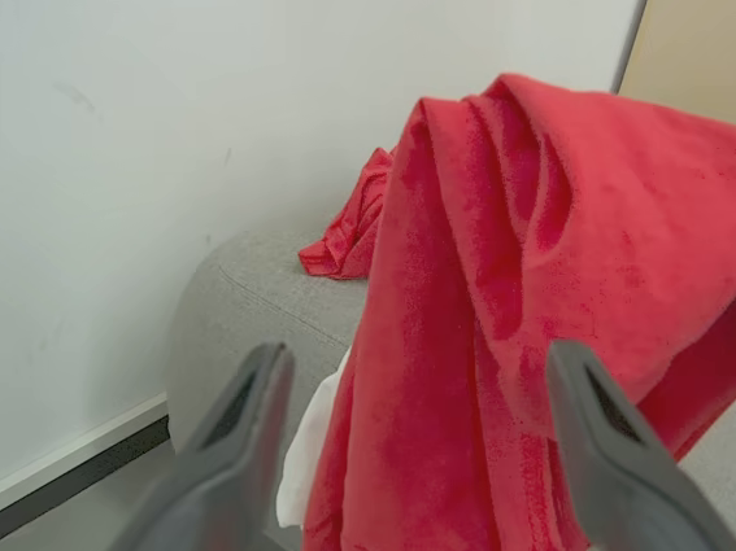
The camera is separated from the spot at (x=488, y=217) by 16.9 centimeters.
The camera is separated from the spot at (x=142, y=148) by 63.4 centimeters.
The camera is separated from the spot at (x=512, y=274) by 16.6 centimeters.
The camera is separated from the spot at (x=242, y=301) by 54.6 centimeters.
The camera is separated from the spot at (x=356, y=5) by 79.0 centimeters.
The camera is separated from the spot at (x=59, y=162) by 57.4 centimeters.
